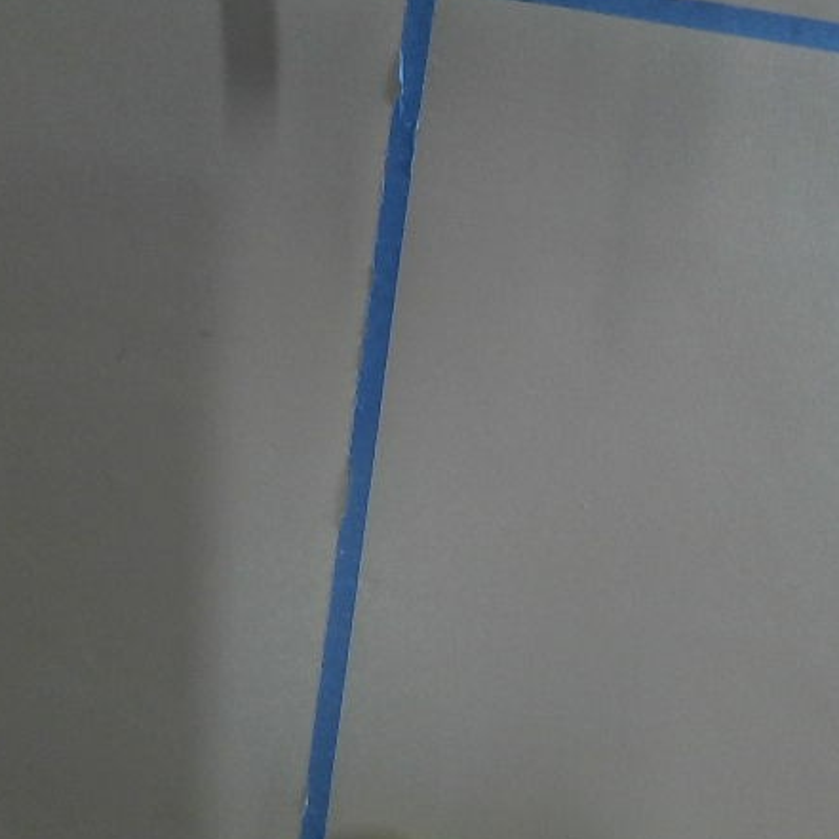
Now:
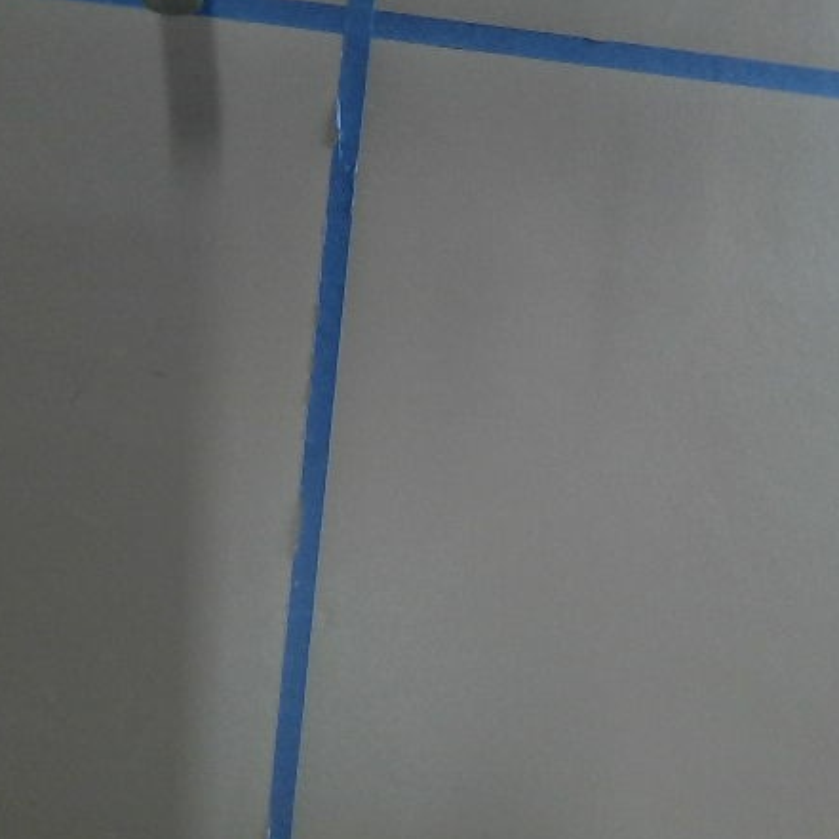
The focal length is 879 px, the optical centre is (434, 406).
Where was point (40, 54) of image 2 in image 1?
out of view
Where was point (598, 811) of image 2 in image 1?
[638, 788]
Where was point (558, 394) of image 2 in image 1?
[616, 367]
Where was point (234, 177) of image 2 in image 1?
[291, 131]
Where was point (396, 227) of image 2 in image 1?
[457, 188]
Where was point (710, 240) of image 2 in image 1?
[780, 211]
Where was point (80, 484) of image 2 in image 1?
[124, 445]
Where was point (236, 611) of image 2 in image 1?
[280, 579]
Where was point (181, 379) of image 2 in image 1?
[230, 340]
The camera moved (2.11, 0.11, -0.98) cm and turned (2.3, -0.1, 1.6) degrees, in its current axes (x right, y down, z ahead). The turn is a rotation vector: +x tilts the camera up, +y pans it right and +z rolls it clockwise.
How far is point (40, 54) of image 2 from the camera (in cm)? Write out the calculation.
Match in image 1: out of view, so can't triangulate
Estimated depth ≈ 31.8 cm
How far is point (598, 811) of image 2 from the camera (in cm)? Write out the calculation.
Match in image 1: (638, 788)
Lens distortion: small
Corrected for the turn = (638, 788) rotated by (-2.3, 0.1, -1.6) degrees = (655, 825)
Shift in x = 655 - 598 = 57 px
Pixels from centre = 655 - 434 = 221 px
Depth = (focal length × move right - pixels from centre × move ahead) / shift = (879 × 2.11 - 221 × (-0.98)) / 57 = (1854.69 - (-216.58)) / 57 = 2071.27 / 57 = 36.3 cm
